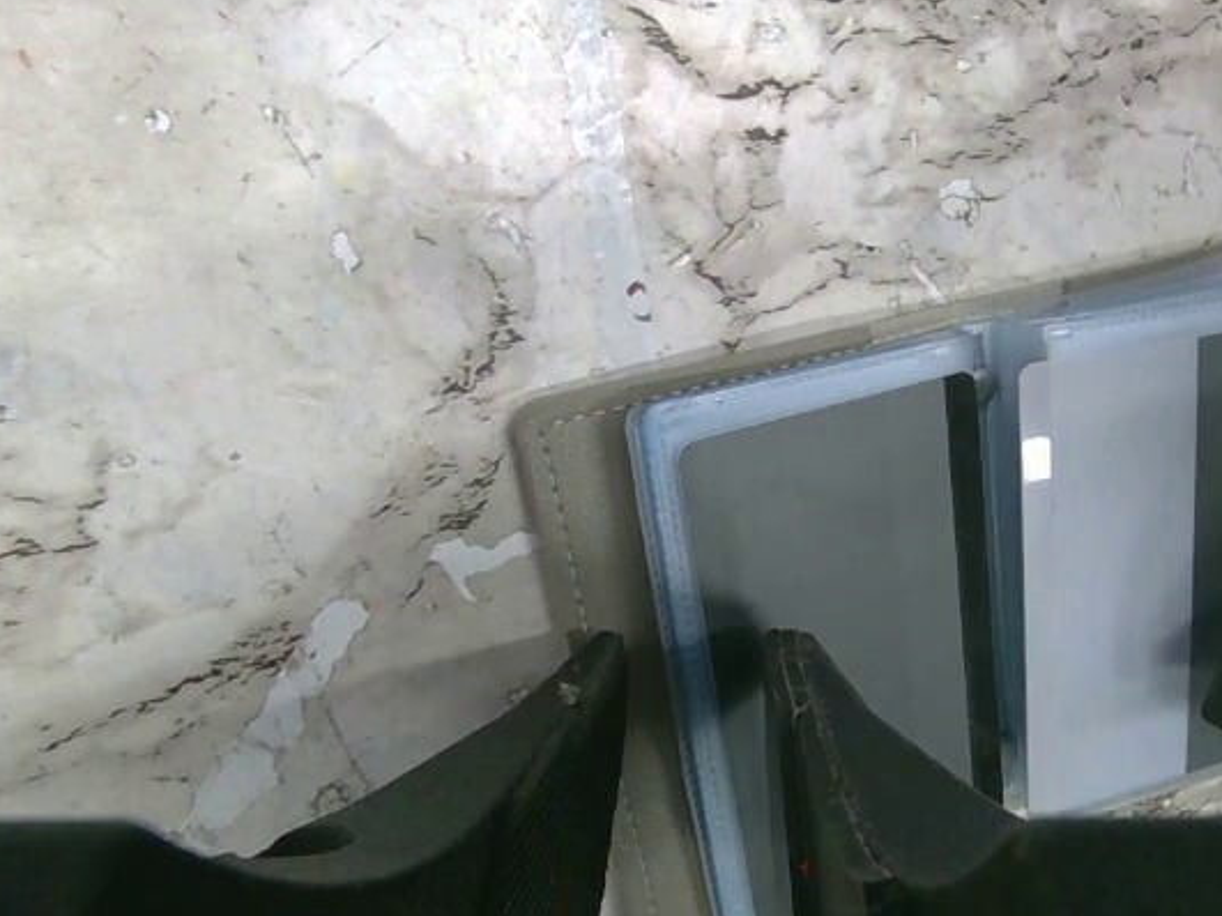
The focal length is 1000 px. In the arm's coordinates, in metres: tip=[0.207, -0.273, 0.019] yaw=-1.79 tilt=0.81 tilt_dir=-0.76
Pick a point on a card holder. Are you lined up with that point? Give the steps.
Card holder: pixel (569, 493)
Going straight down, the gripper lands at: (680, 643)
Error right in the picture ≈ -0.015 m
Error up in the picture ≈ 0.023 m
Picture right, in the arm's axes = (cos(yaw), sin(yaw)) = (cos(-1.79), sin(-1.79)) = (-0.217, -0.976)
Picture up, in the arm's axes = (-sin(yaw), cos(yaw)) = (0.976, -0.217)
Move = error right × picture right + error up × picture up = -0.015 × (-0.217, -0.976) + 0.023 × (0.976, -0.217) = (0.026, 0.010) m
Target = tip + move = (0.207, -0.273) + (0.026, 0.010) = (0.233, -0.263) m
Length of the move = √(0.026² + 0.010²) = 0.028 m
Lined up (within 0.02 m)? 0.028 ≥ 0.02, so no
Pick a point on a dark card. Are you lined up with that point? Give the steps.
Dark card: pixel (829, 574)
Going straight down, the gripper lands at: (680, 643)
Error right in the picture ≈ 0.025 m
Error up in the picture ≈ 0.008 m
Picture right, in the arm's axes = (cos(yaw), sin(yaw)) = (cos(-1.79), sin(-1.79)) = (-0.217, -0.976)
Picture up, in the arm's axes = (-sin(yaw), cos(yaw)) = (0.976, -0.217)
Move = error right × picture right + error up × picture up = 0.025 × (-0.217, -0.976) + 0.008 × (0.976, -0.217) = (0.002, -0.026) m
Target = tip + move = (0.207, -0.273) + (0.002, -0.026) = (0.209, -0.299) m
Length of the move = √(0.002² + (-0.026)²) = 0.026 m
Lined up (within 0.02 m)? 0.026 ≥ 0.02, so no
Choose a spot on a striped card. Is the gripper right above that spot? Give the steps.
Striped card: pixel (1128, 562)
Going straight down, the gripper lands at: (680, 643)
Error right in the picture ≈ 0.084 m
Error up in the picture ≈ 0.005 m
Picture right, in the arm's axes = (cos(yaw), sin(yaw)) = (cos(-1.79), sin(-1.79)) = (-0.217, -0.976)
Picture up, in the arm's axes = (-sin(yaw), cos(yaw)) = (0.976, -0.217)
Move = error right × picture right + error up × picture up = 0.084 × (-0.217, -0.976) + 0.005 × (0.976, -0.217) = (-0.013, -0.083) m
Target = tip + move = (0.207, -0.273) + (-0.013, -0.083) = (0.194, -0.356) m
Length of the move = √((-0.013)² + (-0.083)²) = 0.084 m
Lined up (within 0.02 m)? 0.084 ≥ 0.02, so no
